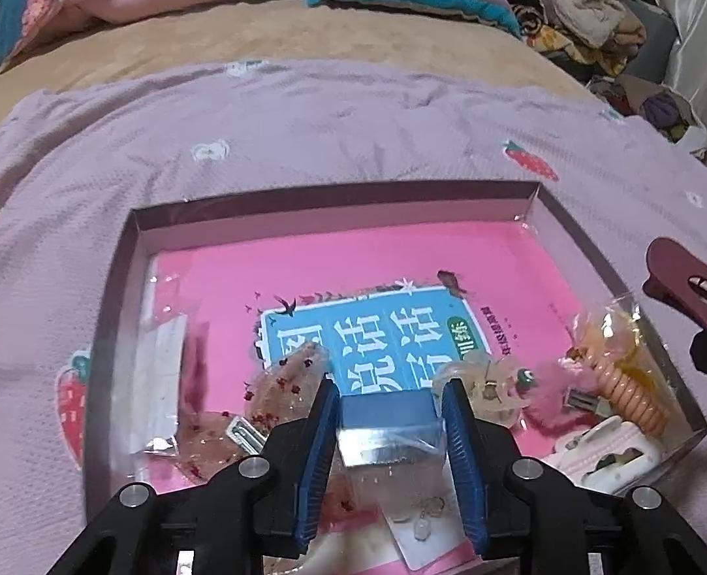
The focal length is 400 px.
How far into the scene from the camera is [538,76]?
65.4cm

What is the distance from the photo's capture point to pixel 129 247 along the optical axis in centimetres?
22.0

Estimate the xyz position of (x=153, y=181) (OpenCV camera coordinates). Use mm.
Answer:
(-164, -86, 290)

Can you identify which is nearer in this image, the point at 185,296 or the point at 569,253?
the point at 185,296

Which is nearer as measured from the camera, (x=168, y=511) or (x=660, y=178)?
(x=168, y=511)

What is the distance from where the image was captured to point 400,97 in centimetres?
43.9

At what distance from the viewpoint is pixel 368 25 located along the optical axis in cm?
74.2

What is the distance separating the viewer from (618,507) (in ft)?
0.200

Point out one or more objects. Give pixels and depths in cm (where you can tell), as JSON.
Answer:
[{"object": "clear packet", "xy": [390, 445]}, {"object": "tray", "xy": [115, 298], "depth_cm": 19.4}]

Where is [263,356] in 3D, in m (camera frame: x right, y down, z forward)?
(-0.049, 0.036, 0.210)

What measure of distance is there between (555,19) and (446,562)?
5.899ft

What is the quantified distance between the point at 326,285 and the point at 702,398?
0.282 m

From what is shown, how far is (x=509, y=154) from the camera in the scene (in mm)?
378

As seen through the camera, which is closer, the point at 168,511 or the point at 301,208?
the point at 168,511

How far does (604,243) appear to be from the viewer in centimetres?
29.7

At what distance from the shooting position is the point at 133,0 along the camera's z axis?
72.9 centimetres

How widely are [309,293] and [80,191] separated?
0.219 meters

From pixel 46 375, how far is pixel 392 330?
206 millimetres
